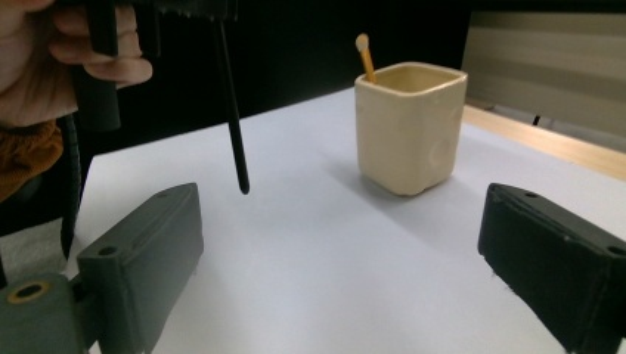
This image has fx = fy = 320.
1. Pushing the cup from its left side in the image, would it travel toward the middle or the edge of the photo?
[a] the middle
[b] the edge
b
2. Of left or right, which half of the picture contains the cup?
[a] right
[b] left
a
